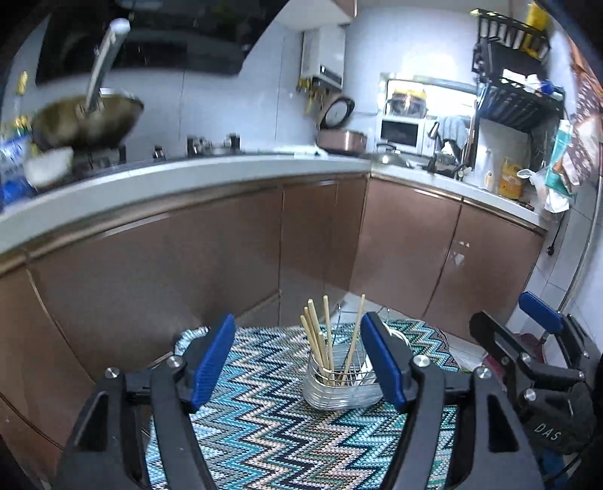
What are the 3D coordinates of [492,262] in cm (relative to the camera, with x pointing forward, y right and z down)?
(75.2, 85.3, 3.9)

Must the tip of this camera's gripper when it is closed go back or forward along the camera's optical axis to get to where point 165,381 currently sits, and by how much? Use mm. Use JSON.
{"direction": "back", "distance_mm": 66}

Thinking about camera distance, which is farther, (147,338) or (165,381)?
(147,338)

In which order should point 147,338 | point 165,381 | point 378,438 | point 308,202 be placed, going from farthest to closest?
point 308,202 > point 147,338 > point 378,438 > point 165,381

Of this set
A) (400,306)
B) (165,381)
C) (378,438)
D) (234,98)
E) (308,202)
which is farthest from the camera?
(400,306)

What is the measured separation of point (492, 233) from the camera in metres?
0.723

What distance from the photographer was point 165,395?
5.9cm

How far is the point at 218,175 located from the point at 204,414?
417 mm

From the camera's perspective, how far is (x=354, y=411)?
1.027 feet

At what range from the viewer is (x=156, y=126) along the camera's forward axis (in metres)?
0.678

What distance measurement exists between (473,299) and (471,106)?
4.108 ft

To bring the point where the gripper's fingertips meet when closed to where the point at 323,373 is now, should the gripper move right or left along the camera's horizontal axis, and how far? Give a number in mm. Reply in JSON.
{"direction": "right", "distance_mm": 36}

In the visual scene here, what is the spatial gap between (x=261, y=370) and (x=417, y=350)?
1.099ft

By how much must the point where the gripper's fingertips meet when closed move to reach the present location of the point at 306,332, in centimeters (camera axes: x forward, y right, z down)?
(15.3, 1.1, 6.5)

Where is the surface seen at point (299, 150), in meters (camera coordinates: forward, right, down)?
(0.820, 0.004, -0.392)

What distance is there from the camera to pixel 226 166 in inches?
15.62

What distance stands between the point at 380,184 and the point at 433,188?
0.248 metres

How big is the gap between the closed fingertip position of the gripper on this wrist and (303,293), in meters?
0.723

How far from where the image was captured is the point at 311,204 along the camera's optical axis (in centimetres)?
69.0

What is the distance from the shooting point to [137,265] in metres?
0.317

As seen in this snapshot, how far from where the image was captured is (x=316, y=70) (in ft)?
3.481

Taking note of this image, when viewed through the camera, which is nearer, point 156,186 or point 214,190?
point 156,186

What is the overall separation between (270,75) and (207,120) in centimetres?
48.4

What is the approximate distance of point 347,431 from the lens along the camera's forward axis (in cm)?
27.8

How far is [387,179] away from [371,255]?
385mm

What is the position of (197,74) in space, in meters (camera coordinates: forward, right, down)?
(0.698, -0.431, -0.769)

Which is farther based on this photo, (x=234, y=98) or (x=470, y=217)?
(x=234, y=98)
